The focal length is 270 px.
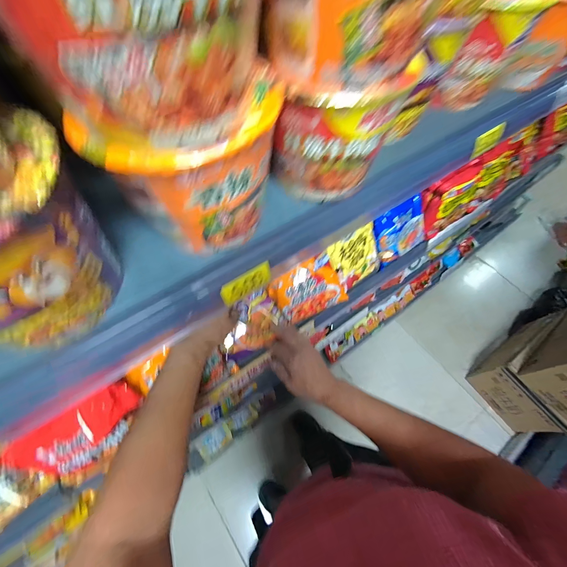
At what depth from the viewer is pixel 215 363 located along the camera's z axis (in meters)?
0.485

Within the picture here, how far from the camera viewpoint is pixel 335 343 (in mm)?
1234

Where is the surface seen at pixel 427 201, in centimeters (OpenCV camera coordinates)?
(34.9, -19.9, 65.6)

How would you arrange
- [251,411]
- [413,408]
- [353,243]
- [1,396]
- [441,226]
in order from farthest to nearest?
[413,408]
[251,411]
[441,226]
[353,243]
[1,396]

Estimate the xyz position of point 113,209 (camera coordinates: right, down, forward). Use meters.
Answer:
(-0.136, -0.059, 0.216)

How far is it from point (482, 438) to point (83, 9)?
1.898 m

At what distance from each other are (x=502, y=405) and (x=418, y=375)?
38.4cm

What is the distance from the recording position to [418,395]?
60.66 inches

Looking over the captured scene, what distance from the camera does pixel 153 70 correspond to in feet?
0.352

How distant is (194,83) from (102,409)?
1.423 feet

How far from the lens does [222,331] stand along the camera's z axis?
42.2cm

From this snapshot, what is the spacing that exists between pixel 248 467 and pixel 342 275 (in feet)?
3.610

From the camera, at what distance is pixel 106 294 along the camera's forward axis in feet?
0.666

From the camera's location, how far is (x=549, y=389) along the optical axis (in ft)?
3.510

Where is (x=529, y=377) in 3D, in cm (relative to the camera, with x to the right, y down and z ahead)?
(100.7, 38.7, 110.8)

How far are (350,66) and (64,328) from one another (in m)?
0.254

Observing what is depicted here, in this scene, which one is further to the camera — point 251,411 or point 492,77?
point 251,411

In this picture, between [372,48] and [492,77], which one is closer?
[372,48]

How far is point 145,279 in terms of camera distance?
0.237m

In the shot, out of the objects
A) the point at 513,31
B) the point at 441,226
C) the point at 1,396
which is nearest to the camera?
the point at 1,396

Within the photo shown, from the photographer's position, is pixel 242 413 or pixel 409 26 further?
pixel 242 413

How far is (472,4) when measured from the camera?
0.228 meters

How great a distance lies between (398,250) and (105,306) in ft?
2.016
